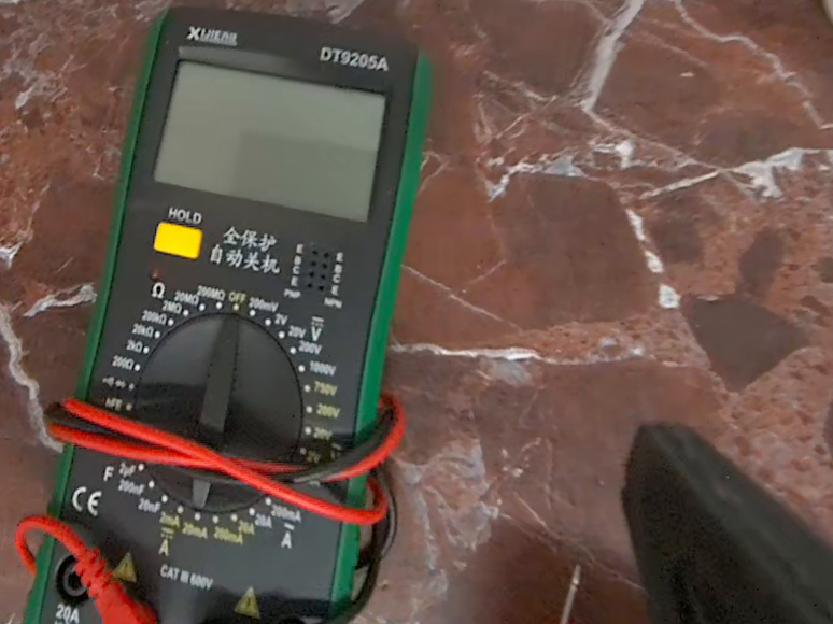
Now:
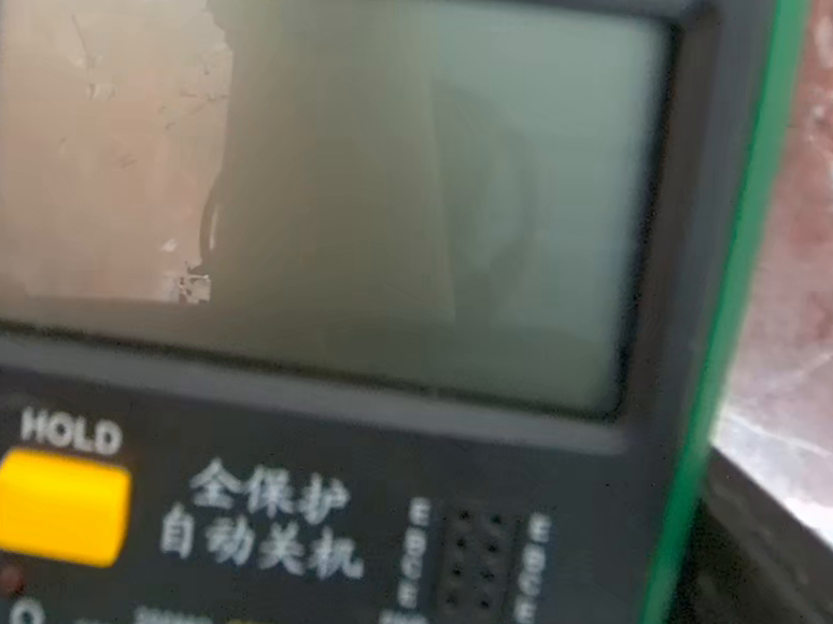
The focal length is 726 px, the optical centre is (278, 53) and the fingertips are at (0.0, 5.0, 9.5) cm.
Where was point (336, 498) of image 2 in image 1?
[271, 242]
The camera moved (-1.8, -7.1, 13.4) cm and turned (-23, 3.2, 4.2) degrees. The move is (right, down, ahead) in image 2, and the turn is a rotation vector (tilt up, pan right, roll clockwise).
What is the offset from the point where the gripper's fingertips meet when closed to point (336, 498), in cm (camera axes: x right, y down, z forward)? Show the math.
Same point in image 1: (271, 242)
Lens distortion: small
With the camera's turn undone = (271, 242) rotated by (23, -3.2, -4.2) degrees = (233, -53)
Disparity in y = -53 − 498 = -551 px
Pixels from centre = -53 − 53 = -106 px
Depth = (focal length × move down − pixels from centre × move ahead) / disparity = (726 × (-7.1) − (-106) × 13.4) / (-551) = (-5154.6 − (-1420.4)) / (-551) = -3734.2 / (-551) = 6.8 cm
Right of the camera ≈ 0.5 cm
Down from the camera ≈ 3.9 cm
Offset = (right, down, depth) − fingertips = (0.5, 3.9, 6.8) − (0.0, 5.0, 9.5) = (0.5, -1.1, -2.7) cm
If I closed now, would that point be between the fingertips? no
